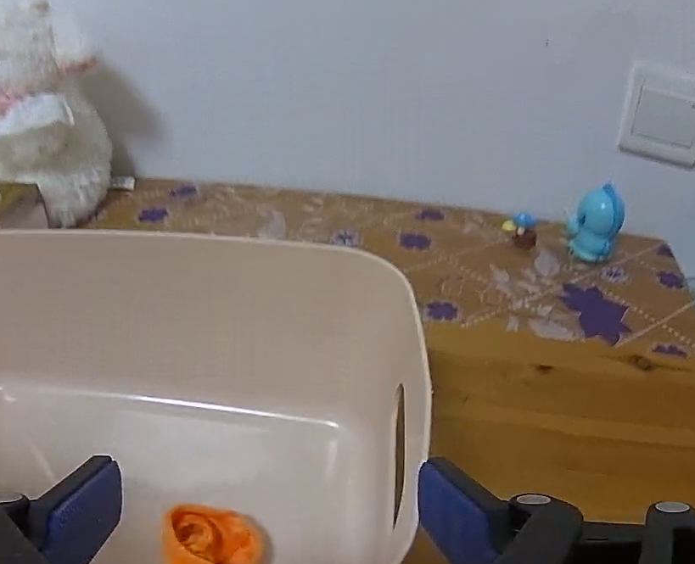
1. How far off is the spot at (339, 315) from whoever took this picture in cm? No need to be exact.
34 cm.
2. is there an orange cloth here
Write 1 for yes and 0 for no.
1
